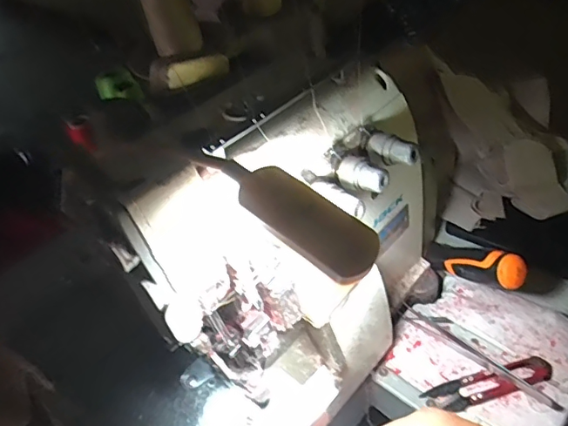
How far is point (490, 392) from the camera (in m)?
0.403
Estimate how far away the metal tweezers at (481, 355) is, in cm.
42.8
